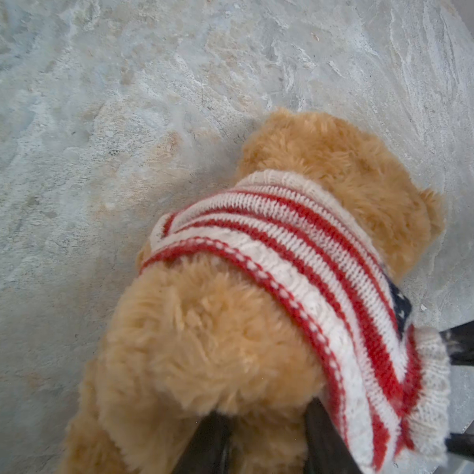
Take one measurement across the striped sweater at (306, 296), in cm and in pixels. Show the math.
Real size ≈ 13.2 cm
Edge pixels: (200, 200), (446, 423)
Size in the image = √((446 - 200)² + (423 - 200)²) = 332 px
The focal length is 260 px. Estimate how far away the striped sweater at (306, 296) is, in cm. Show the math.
Depth = focal length · real size / size in the image = 260 · 13.2 / 332 = 10.3 cm
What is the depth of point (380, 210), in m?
0.135
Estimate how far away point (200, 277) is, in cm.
8.2
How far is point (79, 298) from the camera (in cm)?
16.7
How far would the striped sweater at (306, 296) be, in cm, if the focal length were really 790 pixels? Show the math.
Depth = focal length · real size / size in the image = 790 · 13.2 / 332 = 31.4 cm
